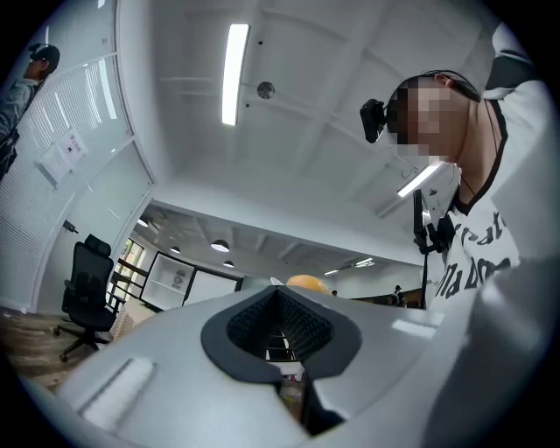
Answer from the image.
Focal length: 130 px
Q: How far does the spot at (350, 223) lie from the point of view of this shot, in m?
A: approximately 3.006 metres
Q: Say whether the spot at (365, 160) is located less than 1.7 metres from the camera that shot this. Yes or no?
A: no
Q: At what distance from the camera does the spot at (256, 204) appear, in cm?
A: approximately 250.7 centimetres
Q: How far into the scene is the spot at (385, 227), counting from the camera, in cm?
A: approximately 341.5 centimetres
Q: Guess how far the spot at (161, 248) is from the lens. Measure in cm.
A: approximately 435.0 centimetres
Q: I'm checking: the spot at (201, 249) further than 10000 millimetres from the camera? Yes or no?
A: no
